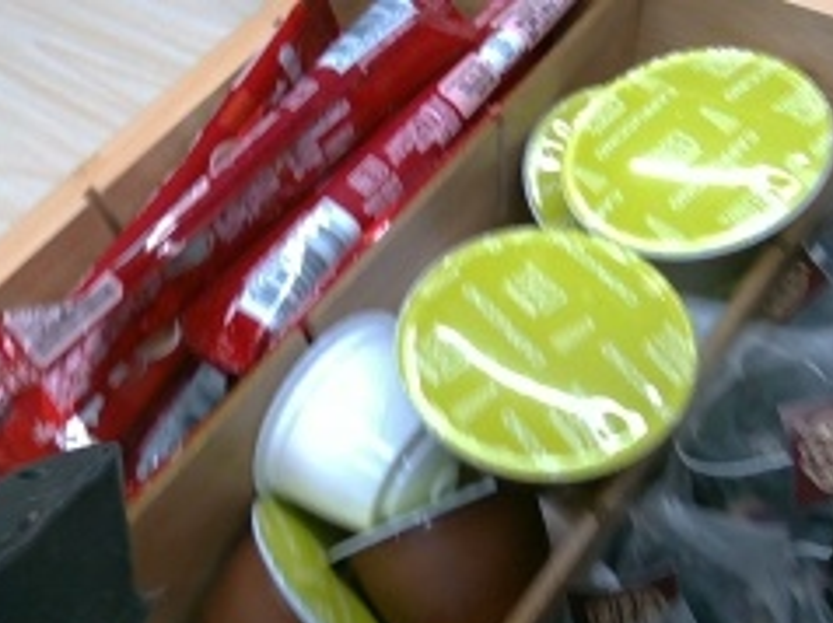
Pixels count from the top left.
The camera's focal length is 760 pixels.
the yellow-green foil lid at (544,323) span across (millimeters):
51
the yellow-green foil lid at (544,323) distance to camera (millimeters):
138
